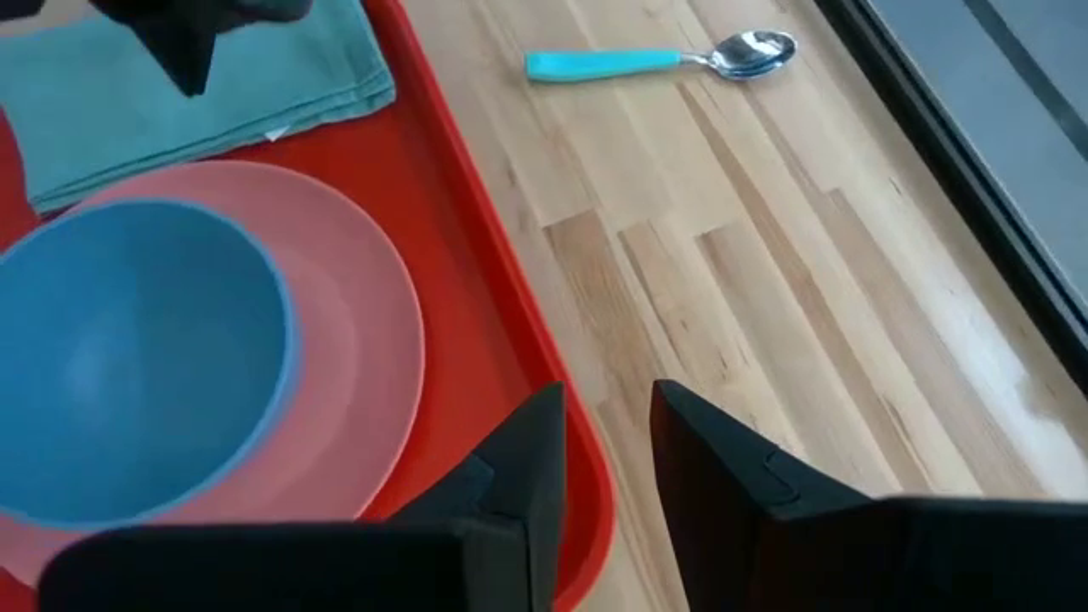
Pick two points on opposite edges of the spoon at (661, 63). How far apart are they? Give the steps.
Real span ≈ 19.2 cm
Edges: (530, 76), (794, 51)
Span in pixels = sqrt((794 - 530)^2 + (76 - 51)^2) = 265 px
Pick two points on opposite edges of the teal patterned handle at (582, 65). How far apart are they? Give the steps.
Real span ≈ 11.3 cm
Edges: (526, 66), (680, 64)
Span in pixels = sqrt((680 - 526)^2 + (66 - 64)^2) = 154 px
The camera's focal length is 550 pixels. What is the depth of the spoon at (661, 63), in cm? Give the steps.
Depth = focal length * real span / span in pixels = 550 * 19.2 / 265 = 39.8 cm
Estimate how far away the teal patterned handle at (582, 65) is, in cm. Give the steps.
Depth = focal length * real span / span in pixels = 550 * 11.3 / 154 = 40.4 cm
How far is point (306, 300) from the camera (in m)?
0.334
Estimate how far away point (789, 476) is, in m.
0.066
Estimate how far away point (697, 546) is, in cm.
7.9
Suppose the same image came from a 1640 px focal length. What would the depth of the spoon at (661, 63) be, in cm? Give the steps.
Depth = focal length * real span / span in pixels = 1640 * 19.2 / 265 = 118.8 cm
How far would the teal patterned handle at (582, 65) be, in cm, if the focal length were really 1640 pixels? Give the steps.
Depth = focal length * real span / span in pixels = 1640 * 11.3 / 154 = 120.3 cm
